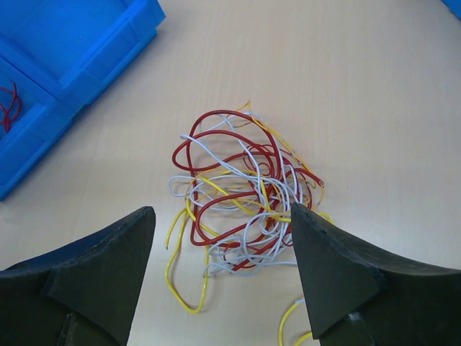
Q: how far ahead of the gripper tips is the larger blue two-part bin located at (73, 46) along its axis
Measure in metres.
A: Something like 0.295 m.
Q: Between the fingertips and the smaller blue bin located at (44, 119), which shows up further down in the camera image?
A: In the camera image, the fingertips appear further down.
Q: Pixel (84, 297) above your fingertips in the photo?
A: No.
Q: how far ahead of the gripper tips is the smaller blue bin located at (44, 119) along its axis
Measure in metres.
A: Something like 0.149 m.
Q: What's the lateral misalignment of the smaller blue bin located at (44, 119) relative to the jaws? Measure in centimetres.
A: That's 18.6 cm left.
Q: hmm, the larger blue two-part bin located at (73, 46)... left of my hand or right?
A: From what I can see, left.
